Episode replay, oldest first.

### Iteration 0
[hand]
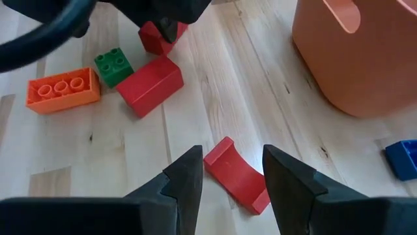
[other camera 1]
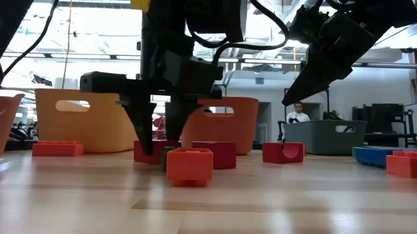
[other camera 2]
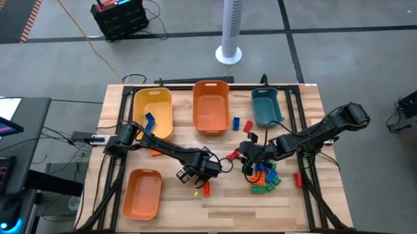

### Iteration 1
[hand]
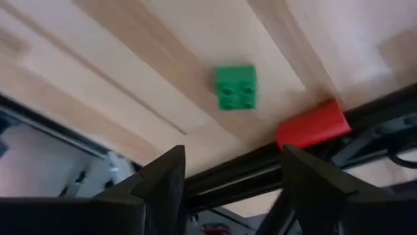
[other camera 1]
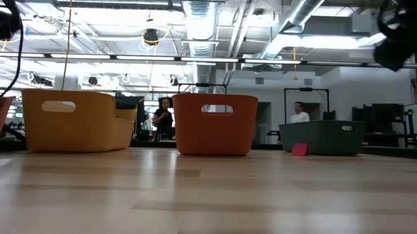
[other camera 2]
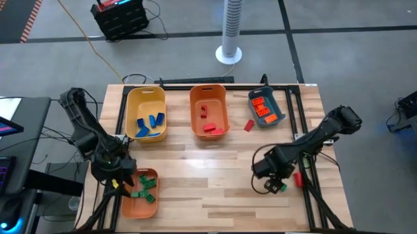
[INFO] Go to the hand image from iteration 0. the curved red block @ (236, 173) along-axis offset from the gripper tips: 2.5 inches
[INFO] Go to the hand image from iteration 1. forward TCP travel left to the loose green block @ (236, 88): 2.9 inches
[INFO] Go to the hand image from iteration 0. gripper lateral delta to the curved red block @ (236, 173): Right by 0.5 inches
